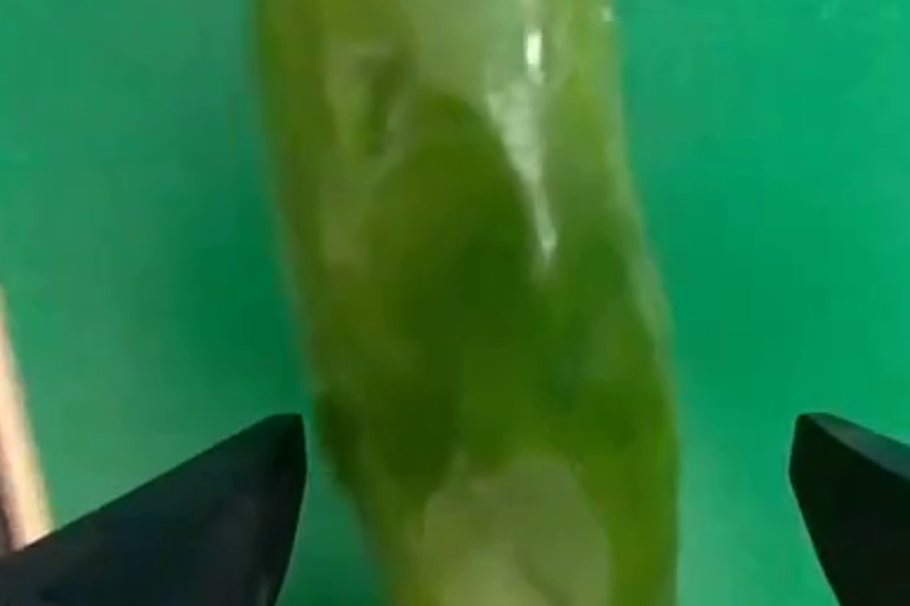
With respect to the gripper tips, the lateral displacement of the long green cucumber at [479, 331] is 1.4 centimetres left.
